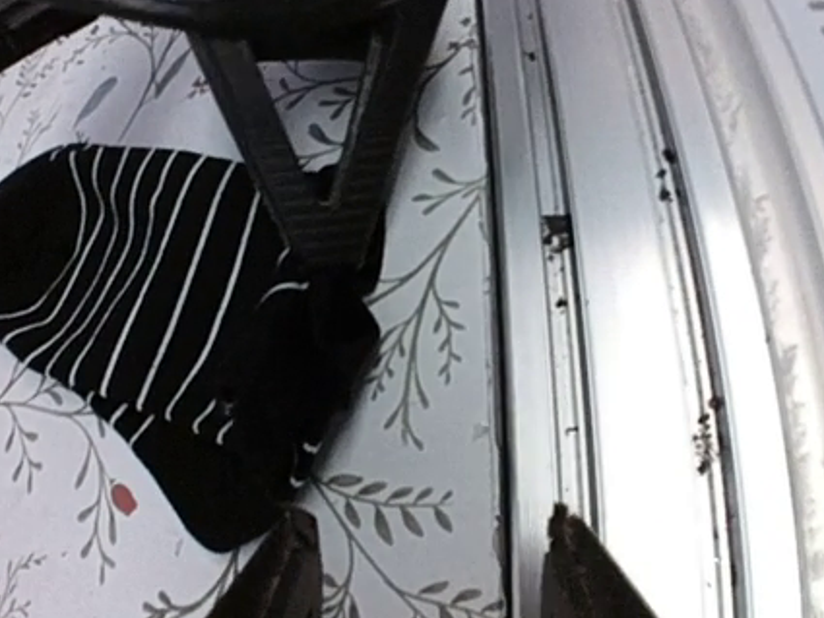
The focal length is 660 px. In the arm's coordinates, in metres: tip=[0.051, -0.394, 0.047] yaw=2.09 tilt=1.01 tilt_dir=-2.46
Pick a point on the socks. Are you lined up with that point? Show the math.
Socks: at (134, 309)
Where the gripper would land, going straight down: (481, 553)
Gap right in the image ≈ -0.101 m
Gap up in the image ≈ 0.066 m
Image right, in the arm's axes = (cos(yaw), sin(yaw)) = (cos(2.09), sin(2.09)) = (-0.496, 0.868)
Image up, in the arm's axes = (-sin(yaw), cos(yaw)) = (-0.868, -0.496)
Move = gap right × image right + gap up × image up = -0.101 × (-0.496, 0.868) + 0.066 × (-0.868, -0.496) = (-0.007, -0.120) m
Goal = tip + move = (0.051, -0.394) + (-0.007, -0.120) = (0.044, -0.514) m
Distance to move = √((-0.007)² + (-0.120)²) = 0.120 m
Lined up (within 0.02 m)? 0.120 ≥ 0.02, so no
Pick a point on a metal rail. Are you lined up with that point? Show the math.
Metal rail: at (685, 241)
Where the gripper would land, going straight down: (481, 553)
Gap right in the image ≈ 0.053 m
Gap up in the image ≈ 0.068 m
Image right, in the arm's axes = (cos(yaw), sin(yaw)) = (cos(2.09), sin(2.09)) = (-0.496, 0.868)
Image up, in the arm's axes = (-sin(yaw), cos(yaw)) = (-0.868, -0.496)
Move = gap right × image right + gap up × image up = 0.053 × (-0.496, 0.868) + 0.068 × (-0.868, -0.496) = (-0.085, 0.012) m
Goal = tip + move = (0.051, -0.394) + (-0.085, 0.012) = (-0.034, -0.382) m
Distance to move = √((-0.085)² + 0.012²) = 0.086 m
Lined up (within 0.02 m)? 0.086 ≥ 0.02, so no
